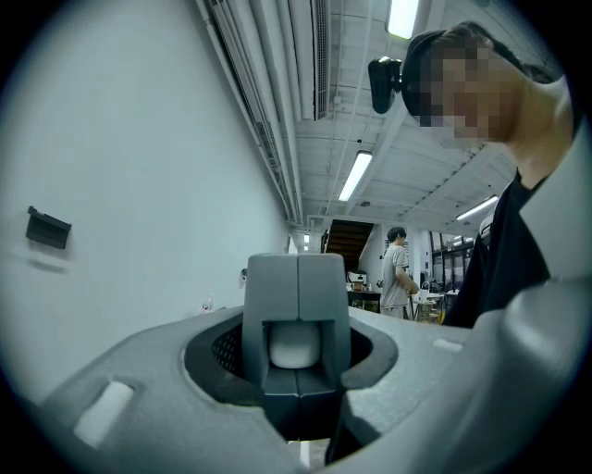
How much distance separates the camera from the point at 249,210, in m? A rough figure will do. 1.75
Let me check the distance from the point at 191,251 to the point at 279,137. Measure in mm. 1472
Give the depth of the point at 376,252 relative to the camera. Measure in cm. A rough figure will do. 366
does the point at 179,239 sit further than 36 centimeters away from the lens Yep.
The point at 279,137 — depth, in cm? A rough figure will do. 141
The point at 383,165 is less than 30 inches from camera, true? Nope.
